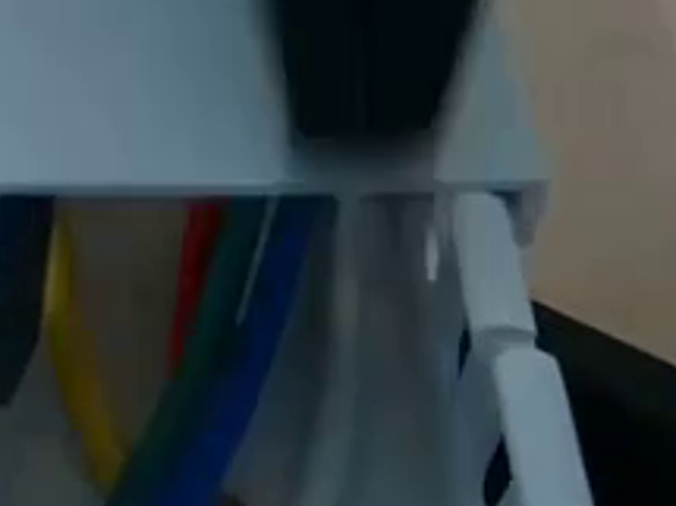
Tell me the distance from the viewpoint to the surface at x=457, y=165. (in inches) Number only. 3.4
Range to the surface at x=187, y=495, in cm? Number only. 10.0
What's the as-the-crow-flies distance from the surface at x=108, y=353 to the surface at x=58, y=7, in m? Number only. 0.049
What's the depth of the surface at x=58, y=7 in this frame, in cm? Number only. 9.3
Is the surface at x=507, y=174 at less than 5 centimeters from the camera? no
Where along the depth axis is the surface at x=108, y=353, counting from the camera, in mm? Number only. 126
